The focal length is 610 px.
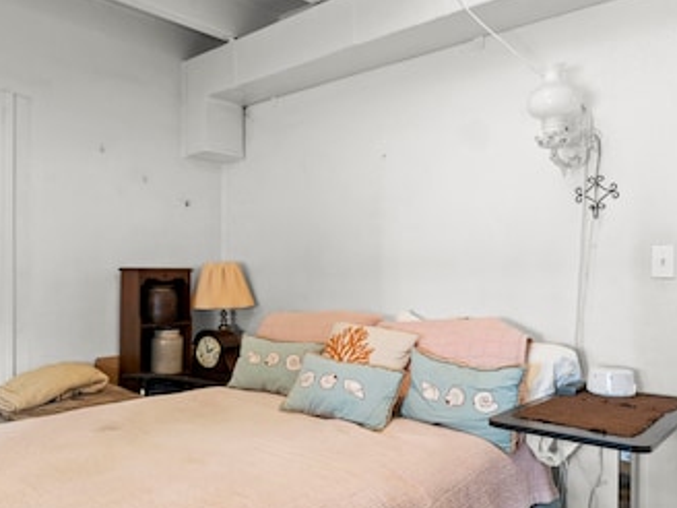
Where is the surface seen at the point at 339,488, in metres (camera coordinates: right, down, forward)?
(0.00, 0.62, 1.60)

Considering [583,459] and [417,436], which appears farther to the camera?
[583,459]

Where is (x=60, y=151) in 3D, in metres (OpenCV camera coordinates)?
(-1.46, -0.53, 3.07)

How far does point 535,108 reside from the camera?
8.01 ft

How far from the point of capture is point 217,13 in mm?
3263

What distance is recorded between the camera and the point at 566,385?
240cm

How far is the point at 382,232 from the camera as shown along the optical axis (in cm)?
315

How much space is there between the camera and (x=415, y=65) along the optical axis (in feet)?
10.1

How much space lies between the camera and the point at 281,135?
11.8 ft

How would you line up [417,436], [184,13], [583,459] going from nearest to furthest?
1. [417,436]
2. [583,459]
3. [184,13]

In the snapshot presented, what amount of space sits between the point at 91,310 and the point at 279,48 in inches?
67.0

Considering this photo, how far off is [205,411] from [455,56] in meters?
1.93

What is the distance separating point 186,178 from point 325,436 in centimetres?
217

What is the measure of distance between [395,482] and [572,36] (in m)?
1.91

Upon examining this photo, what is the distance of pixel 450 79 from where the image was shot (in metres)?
2.95

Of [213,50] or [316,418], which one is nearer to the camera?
[316,418]

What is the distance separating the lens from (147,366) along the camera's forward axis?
332 centimetres

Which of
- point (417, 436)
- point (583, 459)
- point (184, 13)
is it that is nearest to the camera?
point (417, 436)

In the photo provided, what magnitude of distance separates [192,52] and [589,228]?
8.31 feet

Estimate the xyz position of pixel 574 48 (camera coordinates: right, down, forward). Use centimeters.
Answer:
(91, -81, 263)

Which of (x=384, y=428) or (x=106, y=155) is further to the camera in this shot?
(x=106, y=155)

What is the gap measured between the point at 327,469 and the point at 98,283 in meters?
2.03

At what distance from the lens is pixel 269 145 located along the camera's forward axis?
3675 mm
